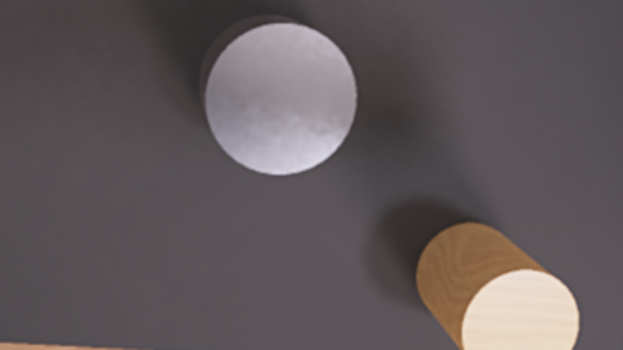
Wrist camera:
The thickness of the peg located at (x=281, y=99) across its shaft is 2.8cm.
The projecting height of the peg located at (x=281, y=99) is 2.0cm.
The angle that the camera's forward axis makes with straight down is 17 degrees.
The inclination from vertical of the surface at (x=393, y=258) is 90 degrees.
